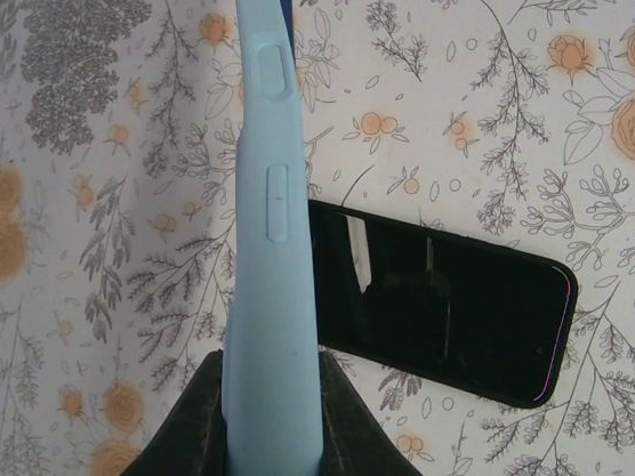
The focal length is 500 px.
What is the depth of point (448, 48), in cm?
27.5
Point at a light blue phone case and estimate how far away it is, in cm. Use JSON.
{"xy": [270, 379], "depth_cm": 6.7}
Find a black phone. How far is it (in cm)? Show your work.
Location: (441, 304)
Edge pixels: (412, 374), (447, 233)
Span in pixels = sqrt((447 - 412)^2 + (374 - 233)^2) = 145 px
Actual span ≈ 7.6 cm
Depth = focal length * actual span / span in pixels = 500 * 7.6 / 145 = 26.2 cm
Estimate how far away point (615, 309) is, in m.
0.243
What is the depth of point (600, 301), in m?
0.245
